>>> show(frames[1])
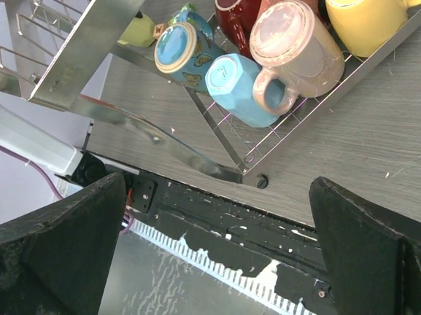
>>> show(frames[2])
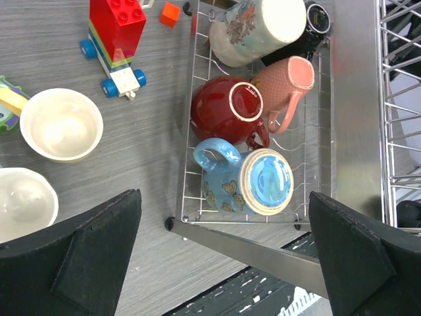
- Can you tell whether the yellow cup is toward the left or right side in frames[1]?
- Right
